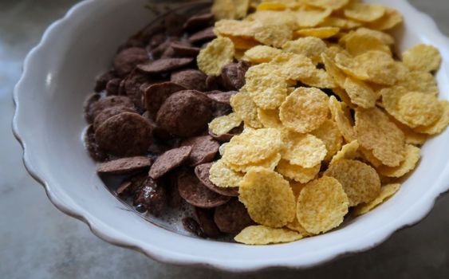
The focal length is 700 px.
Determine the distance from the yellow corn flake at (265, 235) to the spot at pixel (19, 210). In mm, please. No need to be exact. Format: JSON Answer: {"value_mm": 125}
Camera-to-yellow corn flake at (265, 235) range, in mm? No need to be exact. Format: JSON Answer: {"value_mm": 250}
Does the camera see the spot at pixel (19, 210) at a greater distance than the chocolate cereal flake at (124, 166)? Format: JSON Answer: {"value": true}
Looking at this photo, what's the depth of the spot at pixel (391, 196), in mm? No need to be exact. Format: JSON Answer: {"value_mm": 261}
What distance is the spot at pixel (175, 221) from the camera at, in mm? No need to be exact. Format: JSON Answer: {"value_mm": 269}
